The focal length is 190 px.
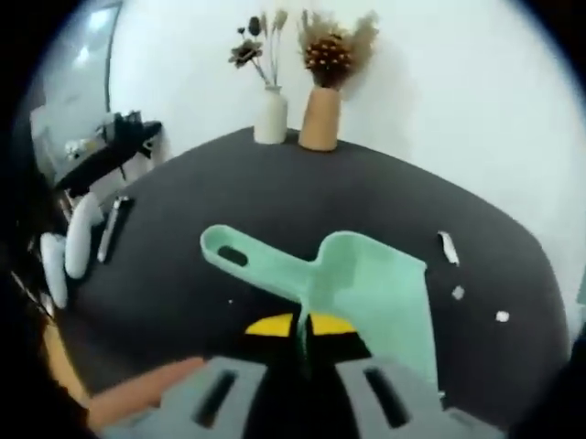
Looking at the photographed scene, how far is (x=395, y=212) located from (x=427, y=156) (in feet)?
1.01

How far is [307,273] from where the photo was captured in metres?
0.14

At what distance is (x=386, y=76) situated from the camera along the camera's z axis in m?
0.34

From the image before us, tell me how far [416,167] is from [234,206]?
45.1cm

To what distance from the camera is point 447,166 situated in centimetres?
40.0

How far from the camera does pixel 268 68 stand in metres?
0.43

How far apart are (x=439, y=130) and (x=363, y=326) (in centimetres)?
49.8

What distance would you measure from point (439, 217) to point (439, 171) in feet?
0.83

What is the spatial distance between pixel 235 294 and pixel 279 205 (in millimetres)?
124

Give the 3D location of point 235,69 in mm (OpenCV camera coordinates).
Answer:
(-217, -499, 455)

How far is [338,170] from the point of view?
0.33m

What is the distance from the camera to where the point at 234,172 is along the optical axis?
284 mm

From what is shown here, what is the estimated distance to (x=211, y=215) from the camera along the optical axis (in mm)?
203

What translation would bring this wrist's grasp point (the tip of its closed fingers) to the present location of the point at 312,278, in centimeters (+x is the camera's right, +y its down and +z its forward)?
(1.1, -0.8, 1.5)

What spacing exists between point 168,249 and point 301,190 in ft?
0.60

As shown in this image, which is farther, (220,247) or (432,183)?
(432,183)

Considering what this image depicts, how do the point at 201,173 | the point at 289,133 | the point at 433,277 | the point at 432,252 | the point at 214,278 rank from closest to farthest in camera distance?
the point at 214,278, the point at 433,277, the point at 432,252, the point at 201,173, the point at 289,133

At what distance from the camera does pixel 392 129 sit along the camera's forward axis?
1.371 ft

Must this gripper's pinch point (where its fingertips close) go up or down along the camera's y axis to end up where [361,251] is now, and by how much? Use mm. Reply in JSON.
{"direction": "up", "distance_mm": 24}

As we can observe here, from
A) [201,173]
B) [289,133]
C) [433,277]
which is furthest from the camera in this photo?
[289,133]

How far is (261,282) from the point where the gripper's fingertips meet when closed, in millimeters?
30

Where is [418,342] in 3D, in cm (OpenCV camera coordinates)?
(8.7, 9.0, 10.2)

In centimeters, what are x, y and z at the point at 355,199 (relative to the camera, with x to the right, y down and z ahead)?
(7.5, -3.1, 26.0)

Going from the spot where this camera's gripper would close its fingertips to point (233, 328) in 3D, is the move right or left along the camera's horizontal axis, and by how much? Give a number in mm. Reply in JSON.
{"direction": "left", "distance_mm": 46}

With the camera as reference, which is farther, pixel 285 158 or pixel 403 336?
pixel 285 158

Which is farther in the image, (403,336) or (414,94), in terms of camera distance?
(414,94)

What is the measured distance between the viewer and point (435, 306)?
5.47 inches
